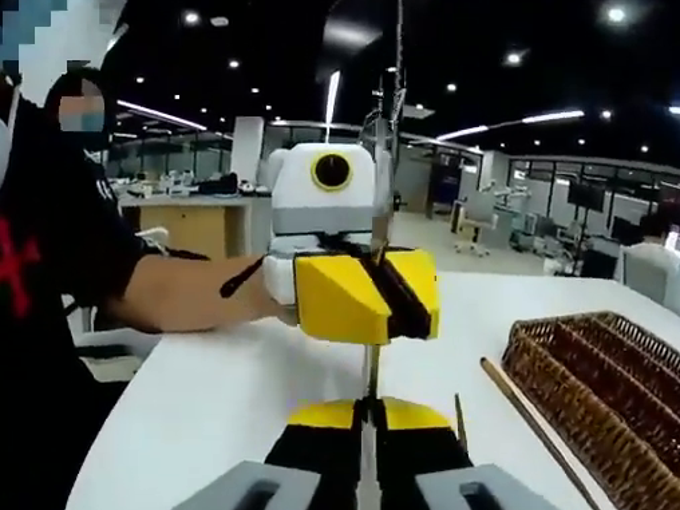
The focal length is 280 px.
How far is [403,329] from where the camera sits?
93 mm

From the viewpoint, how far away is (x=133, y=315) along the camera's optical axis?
274mm

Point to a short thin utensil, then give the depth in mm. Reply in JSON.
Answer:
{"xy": [459, 422], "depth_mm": 188}

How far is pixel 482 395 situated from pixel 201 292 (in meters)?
0.306

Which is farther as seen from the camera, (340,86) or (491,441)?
(340,86)

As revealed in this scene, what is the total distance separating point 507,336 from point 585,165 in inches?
236.39

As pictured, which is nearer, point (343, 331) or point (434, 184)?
point (343, 331)

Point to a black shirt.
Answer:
(3, 268)

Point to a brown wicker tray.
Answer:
[652,429]

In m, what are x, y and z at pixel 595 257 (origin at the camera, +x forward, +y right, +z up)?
(2.860, 3.664, 0.029)

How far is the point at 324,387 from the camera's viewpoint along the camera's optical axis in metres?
0.232

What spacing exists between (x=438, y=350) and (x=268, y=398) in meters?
0.193

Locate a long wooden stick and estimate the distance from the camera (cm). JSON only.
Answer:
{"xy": [512, 395], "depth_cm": 20.8}

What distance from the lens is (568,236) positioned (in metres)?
3.740

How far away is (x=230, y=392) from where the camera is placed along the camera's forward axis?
0.698ft

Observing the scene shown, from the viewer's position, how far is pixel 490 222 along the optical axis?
12.737 ft

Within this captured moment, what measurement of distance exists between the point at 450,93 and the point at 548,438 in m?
5.103

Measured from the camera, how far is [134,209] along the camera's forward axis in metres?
1.764

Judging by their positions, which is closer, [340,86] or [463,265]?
[463,265]

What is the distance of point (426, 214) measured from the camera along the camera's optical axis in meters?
5.479

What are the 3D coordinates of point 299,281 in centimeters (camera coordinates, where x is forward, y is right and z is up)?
(11.7, -1.7, -1.1)

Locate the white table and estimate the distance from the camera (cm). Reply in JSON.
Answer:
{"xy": [190, 415], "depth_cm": 17.7}
